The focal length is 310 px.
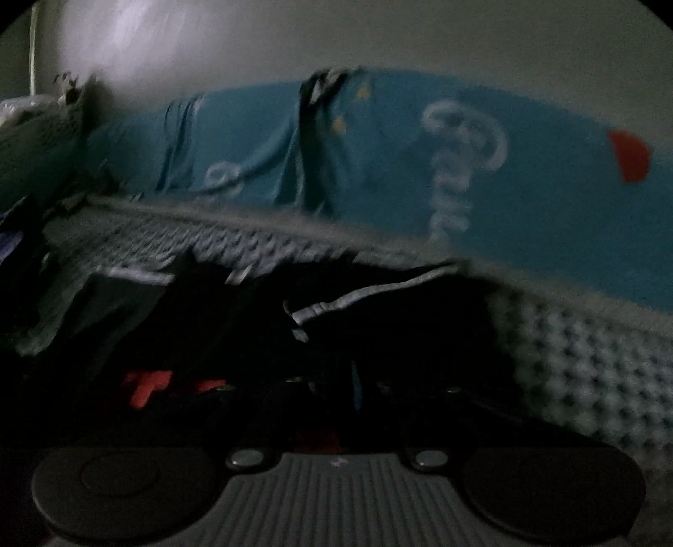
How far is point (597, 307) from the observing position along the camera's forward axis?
8.14 inches

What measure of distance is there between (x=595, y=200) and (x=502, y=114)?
11.6 centimetres

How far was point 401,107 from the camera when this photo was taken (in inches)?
10.16

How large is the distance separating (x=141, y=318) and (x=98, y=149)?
1.993 ft

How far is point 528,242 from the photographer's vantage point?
9.52 inches

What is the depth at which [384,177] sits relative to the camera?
285mm

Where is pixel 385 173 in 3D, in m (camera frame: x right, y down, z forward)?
(0.045, -0.113, 0.283)

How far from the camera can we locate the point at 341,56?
0.331 m

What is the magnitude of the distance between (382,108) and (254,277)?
20.0 cm

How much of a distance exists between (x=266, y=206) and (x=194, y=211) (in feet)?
0.367

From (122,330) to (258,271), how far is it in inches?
5.04

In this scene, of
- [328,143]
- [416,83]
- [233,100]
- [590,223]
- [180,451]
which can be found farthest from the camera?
[233,100]

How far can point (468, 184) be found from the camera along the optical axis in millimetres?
254

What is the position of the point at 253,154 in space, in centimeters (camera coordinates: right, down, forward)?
(-10.4, -16.6, 34.6)

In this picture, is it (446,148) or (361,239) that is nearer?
(446,148)

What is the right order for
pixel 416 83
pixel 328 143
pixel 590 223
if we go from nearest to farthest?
1. pixel 590 223
2. pixel 416 83
3. pixel 328 143

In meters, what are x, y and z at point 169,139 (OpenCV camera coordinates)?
(-0.267, -0.241, 0.401)

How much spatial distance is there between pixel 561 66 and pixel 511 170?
185 mm

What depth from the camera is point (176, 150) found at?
0.399m

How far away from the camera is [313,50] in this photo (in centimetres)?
33.8

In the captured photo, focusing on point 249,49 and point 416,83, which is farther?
point 249,49

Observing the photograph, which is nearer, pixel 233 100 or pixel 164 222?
pixel 233 100

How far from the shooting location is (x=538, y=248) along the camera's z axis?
23.9 cm
